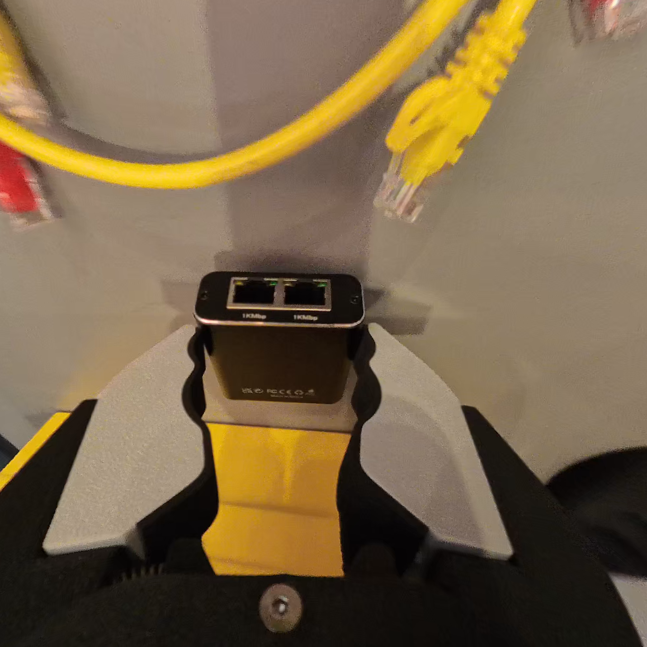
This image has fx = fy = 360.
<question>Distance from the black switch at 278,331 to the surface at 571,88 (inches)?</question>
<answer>3.8 inches</answer>
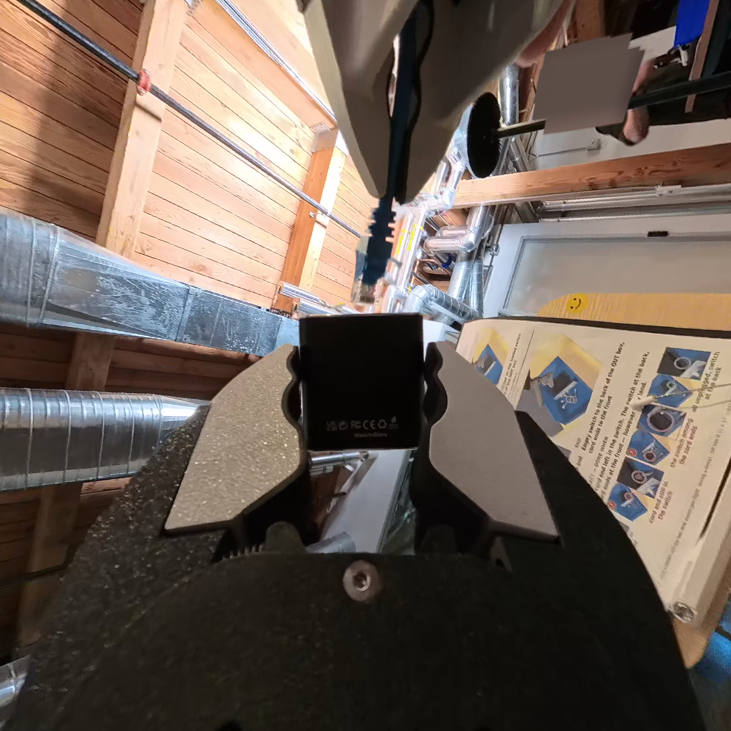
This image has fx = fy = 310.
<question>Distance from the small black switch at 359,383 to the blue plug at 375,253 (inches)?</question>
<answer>2.1 inches</answer>
